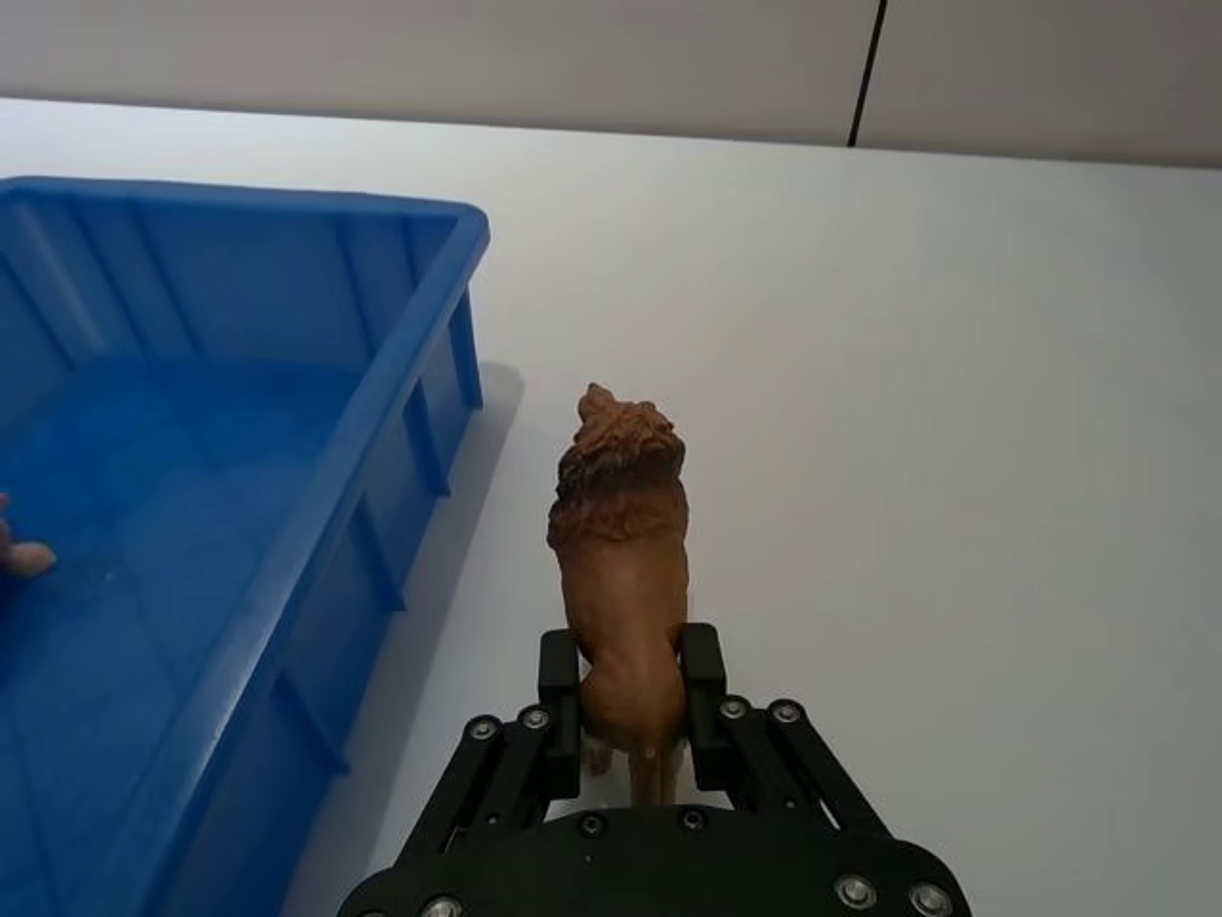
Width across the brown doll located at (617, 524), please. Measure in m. 0.028
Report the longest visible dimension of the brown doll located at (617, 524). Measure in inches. 3.0
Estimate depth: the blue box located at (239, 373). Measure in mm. 299
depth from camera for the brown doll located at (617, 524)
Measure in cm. 17.0
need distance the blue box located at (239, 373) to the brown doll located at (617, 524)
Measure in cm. 20.3
